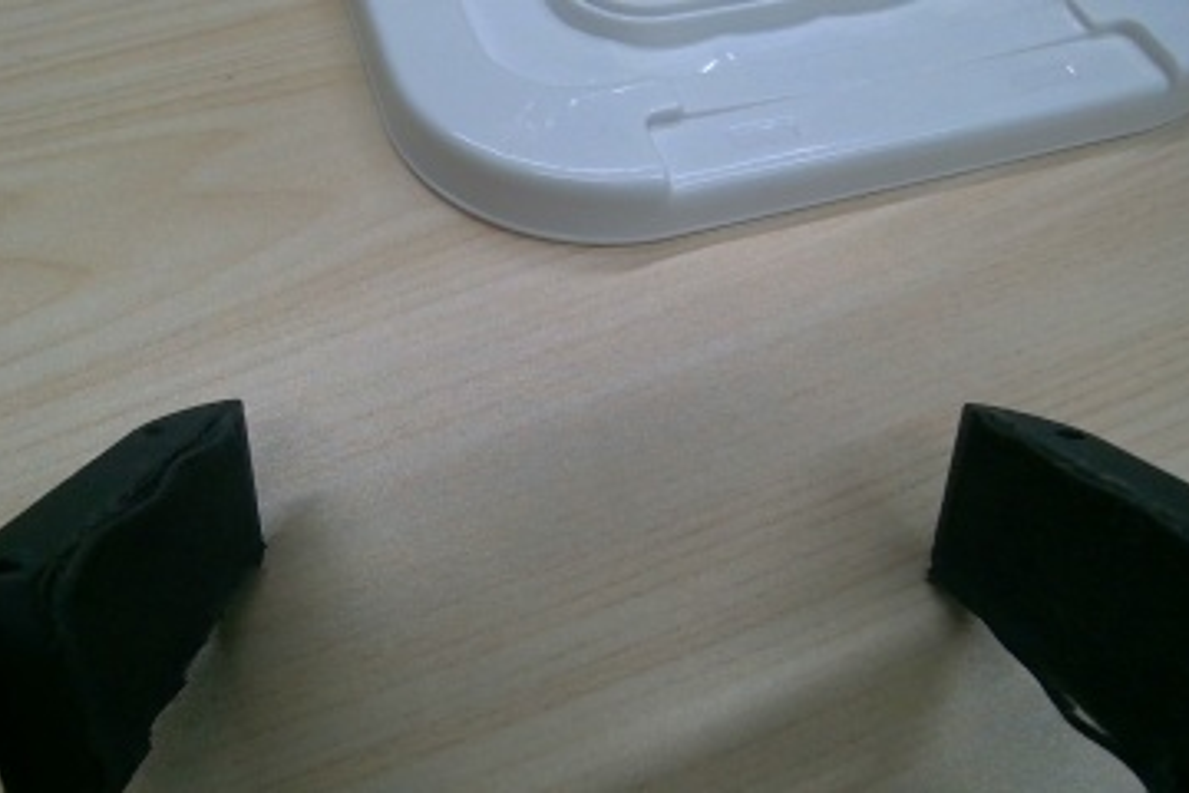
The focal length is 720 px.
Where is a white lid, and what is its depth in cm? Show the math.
Pixel: (757, 113)
Edges: (381, 122), (1170, 122)
Size in the image = 1170 - 381 = 789 px
Actual size ≈ 14.4 cm
Distance = focal length * actual size / size in the image = 720 * 14.4 / 789 = 13.1 cm
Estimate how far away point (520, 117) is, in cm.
11.7
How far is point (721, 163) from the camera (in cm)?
11.6
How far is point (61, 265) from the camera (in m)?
0.12
